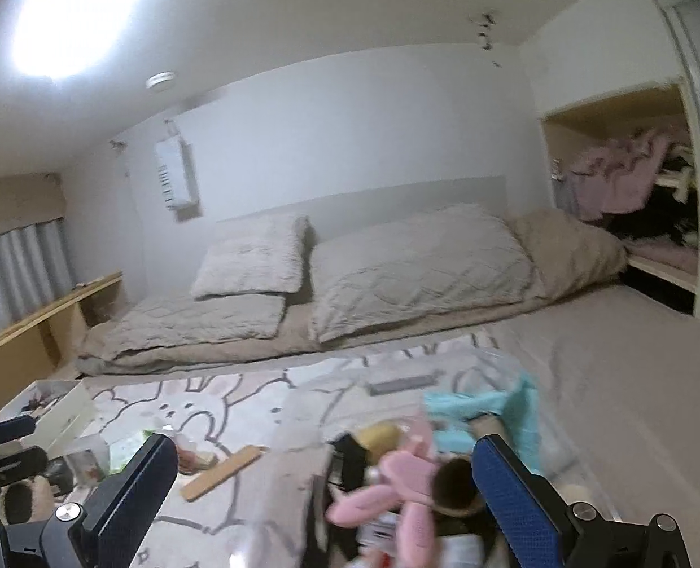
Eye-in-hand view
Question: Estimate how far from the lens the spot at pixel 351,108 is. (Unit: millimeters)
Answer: 1219 mm

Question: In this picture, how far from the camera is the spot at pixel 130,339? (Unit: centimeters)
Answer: 98.9 cm

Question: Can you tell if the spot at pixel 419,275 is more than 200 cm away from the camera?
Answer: nope

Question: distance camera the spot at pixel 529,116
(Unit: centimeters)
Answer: 119.6 cm

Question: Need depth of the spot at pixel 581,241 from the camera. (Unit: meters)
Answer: 0.922 m

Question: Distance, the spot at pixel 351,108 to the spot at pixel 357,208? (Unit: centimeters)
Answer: 40.2 cm

